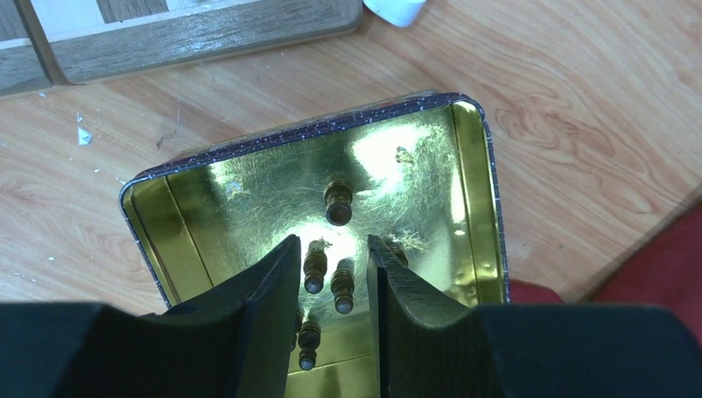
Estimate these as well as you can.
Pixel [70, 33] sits 6.3 in from the camera.
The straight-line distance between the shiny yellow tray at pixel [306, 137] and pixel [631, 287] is 9.0 in.
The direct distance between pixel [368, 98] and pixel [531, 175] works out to 4.4 in.
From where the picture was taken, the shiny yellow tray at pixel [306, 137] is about 6.7 in away.
